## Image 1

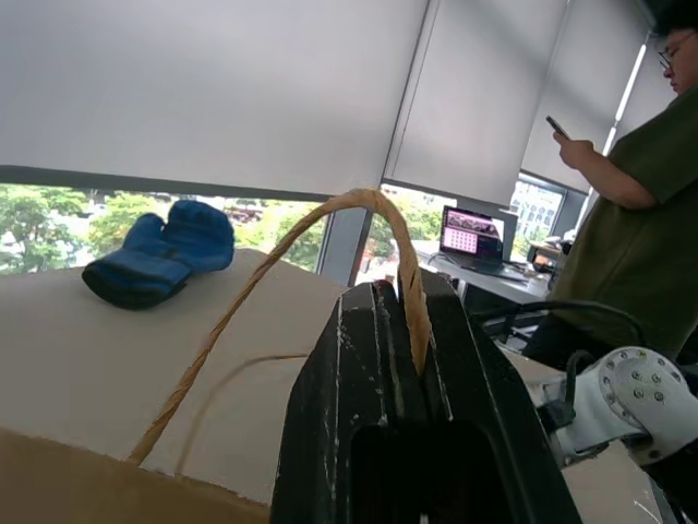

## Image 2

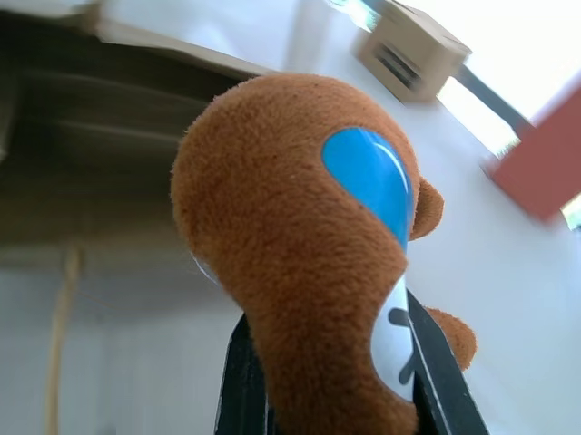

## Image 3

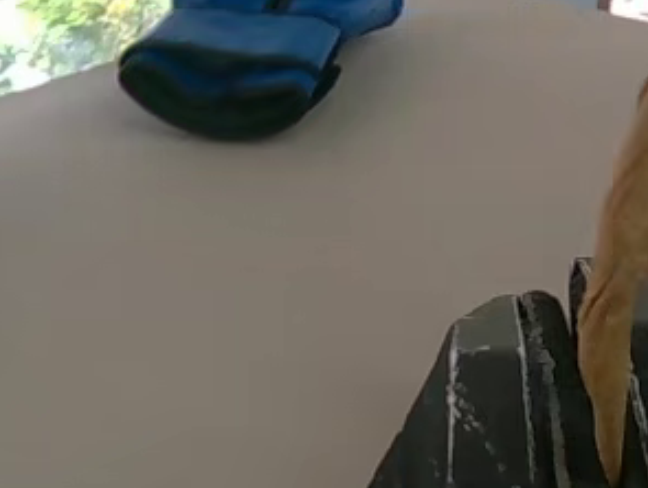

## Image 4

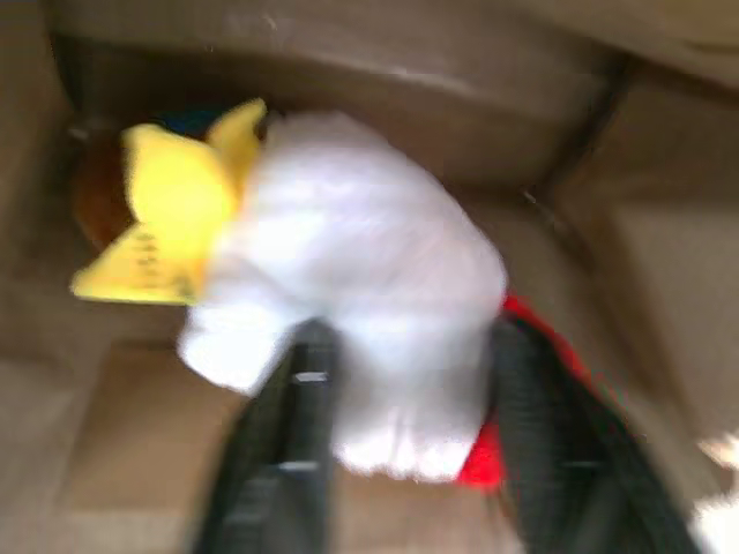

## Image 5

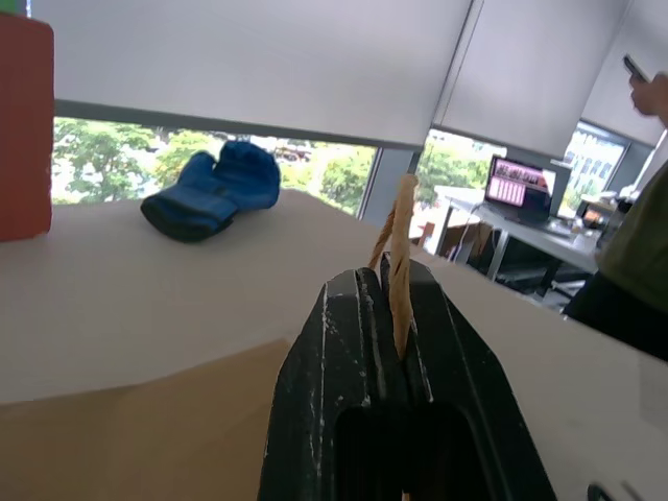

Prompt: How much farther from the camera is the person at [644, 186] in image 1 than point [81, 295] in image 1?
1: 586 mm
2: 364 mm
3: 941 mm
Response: 2

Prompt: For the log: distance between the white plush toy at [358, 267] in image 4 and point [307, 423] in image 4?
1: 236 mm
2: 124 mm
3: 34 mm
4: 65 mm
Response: 3

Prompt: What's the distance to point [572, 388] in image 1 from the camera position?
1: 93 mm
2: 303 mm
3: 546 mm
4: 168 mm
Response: 2

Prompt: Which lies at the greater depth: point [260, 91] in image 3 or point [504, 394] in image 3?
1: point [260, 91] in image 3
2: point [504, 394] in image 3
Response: 1

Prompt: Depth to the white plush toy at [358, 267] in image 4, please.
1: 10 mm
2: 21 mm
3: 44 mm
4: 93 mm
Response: 4

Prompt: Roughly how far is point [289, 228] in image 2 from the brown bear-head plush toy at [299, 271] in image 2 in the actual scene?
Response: 6 mm

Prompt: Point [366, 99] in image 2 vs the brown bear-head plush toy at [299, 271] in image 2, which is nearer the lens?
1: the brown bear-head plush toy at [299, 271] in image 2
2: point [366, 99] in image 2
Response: 1

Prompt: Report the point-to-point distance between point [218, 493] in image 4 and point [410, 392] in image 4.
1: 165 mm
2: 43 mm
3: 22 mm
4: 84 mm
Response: 2

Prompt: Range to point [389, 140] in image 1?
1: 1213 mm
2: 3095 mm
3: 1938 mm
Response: 1

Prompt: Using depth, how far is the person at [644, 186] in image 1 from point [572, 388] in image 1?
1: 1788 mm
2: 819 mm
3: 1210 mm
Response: 2

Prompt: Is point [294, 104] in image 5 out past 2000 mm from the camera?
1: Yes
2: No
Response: 2

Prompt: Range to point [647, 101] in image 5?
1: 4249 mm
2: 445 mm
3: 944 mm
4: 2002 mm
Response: 3

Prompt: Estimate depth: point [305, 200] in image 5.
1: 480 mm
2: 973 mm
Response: 2

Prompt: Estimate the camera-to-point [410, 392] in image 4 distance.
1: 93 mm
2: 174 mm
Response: 1

